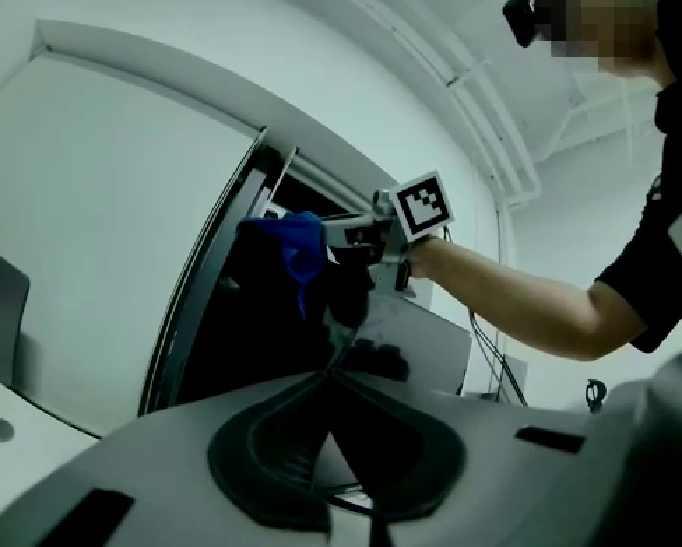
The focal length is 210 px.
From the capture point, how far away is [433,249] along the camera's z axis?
255 millimetres

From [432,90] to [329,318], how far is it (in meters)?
1.79

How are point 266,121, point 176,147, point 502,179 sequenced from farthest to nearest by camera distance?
point 502,179, point 266,121, point 176,147

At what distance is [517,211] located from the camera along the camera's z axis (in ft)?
5.97

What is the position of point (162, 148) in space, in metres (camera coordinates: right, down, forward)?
(-0.543, -0.385, 0.463)

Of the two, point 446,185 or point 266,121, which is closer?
point 266,121

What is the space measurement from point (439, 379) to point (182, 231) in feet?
2.49

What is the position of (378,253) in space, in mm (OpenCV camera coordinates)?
(48, -25, 269)

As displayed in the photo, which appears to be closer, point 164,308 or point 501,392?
point 164,308

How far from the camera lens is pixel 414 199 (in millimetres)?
222

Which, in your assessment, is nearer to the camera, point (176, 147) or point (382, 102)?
point (176, 147)

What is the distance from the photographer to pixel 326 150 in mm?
735

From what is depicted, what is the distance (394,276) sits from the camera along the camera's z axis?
27.6 centimetres

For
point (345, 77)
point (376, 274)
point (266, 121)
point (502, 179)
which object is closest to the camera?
point (376, 274)

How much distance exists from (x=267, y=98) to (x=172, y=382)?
95.1 cm

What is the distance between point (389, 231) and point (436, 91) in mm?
1706

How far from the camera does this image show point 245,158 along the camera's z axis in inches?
24.47

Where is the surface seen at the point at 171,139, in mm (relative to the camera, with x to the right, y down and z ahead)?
(-531, -427, 478)

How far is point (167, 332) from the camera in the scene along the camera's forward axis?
0.47 meters

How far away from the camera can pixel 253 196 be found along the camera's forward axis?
705mm

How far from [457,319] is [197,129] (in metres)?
1.36

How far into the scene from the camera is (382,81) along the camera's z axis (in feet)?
3.17

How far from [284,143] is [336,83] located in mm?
377
